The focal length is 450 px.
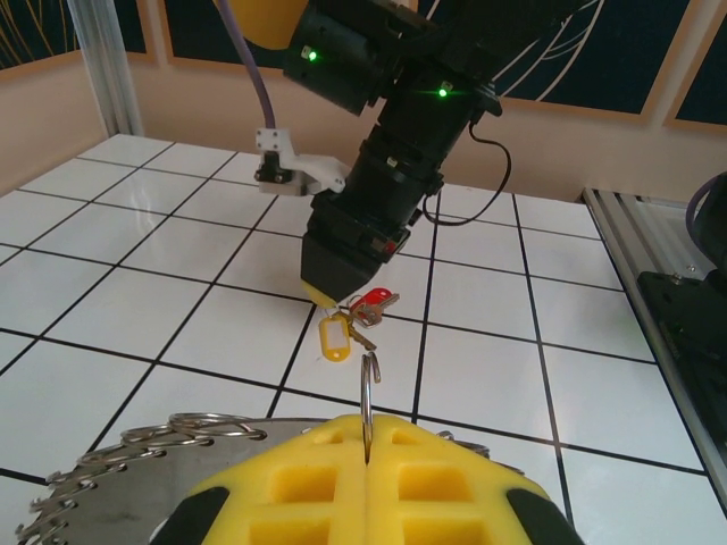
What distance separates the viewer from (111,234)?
47.4 cm

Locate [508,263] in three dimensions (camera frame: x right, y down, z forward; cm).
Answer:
(15.8, -1.2, 48.4)

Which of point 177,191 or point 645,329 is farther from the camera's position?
point 177,191

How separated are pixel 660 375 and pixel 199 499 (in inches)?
16.29

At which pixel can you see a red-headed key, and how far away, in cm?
[373,302], 41.1 cm

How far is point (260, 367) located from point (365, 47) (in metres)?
0.237

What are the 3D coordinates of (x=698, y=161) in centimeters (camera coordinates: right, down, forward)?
(45.6, -15.4, 60.3)

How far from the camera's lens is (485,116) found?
0.624 metres

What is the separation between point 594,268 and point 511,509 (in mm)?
490

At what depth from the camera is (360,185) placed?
31.9 centimetres

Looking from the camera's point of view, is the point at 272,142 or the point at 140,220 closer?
the point at 272,142

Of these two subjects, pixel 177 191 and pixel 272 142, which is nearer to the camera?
pixel 272 142

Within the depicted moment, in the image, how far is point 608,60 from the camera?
1.825 feet

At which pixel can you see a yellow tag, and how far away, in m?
(333, 340), 0.374 m

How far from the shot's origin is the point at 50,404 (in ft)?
1.007

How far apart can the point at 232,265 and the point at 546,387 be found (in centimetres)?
30.6

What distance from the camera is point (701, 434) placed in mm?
324

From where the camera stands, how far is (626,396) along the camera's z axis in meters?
0.349

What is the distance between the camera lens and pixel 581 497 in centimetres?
28.2

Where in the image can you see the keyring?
(368, 384)
